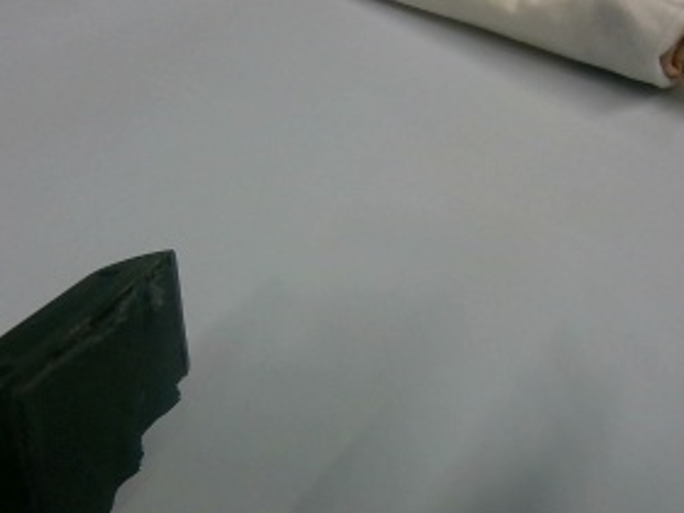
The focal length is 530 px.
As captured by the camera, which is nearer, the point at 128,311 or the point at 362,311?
the point at 128,311

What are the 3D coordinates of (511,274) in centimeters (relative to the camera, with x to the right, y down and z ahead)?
(5.4, 0.6, 16.3)

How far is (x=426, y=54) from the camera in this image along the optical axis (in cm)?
24.6

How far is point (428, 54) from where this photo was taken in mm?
246

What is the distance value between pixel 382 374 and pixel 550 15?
0.602ft

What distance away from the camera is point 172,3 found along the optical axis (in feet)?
0.922

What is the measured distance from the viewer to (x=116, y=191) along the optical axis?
19.4cm

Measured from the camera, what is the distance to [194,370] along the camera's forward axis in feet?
0.487

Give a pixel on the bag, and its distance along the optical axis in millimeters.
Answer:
(538, 3), 230 millimeters

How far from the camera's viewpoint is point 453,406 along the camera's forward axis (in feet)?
0.451

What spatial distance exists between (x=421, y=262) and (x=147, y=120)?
0.416 ft

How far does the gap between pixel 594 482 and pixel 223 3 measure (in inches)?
10.70

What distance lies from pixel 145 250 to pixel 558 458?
0.448 feet

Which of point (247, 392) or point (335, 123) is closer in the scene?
point (247, 392)

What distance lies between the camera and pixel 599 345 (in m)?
0.146

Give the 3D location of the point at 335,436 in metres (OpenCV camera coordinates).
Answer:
(-0.001, 0.045, 0.135)

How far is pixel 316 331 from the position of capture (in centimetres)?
15.4

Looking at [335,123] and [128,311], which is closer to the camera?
[128,311]
